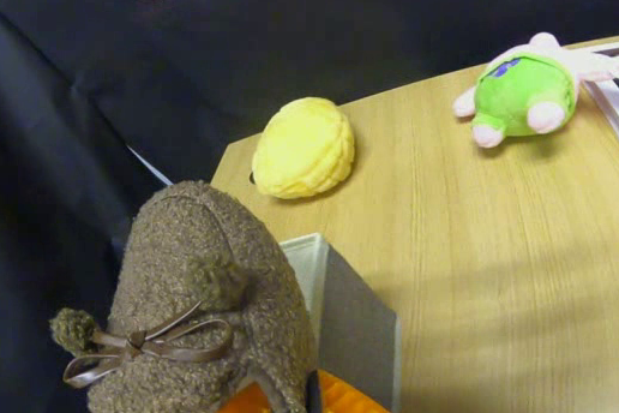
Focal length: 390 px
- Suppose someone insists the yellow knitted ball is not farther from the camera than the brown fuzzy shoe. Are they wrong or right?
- Wrong.
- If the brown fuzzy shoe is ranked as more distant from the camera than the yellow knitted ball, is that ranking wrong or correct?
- Wrong.
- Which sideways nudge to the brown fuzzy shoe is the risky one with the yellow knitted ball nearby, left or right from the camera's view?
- Right.
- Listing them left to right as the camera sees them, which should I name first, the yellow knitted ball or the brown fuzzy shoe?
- The brown fuzzy shoe.
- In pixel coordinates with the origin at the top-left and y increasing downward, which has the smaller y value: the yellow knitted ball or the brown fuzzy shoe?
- The yellow knitted ball.
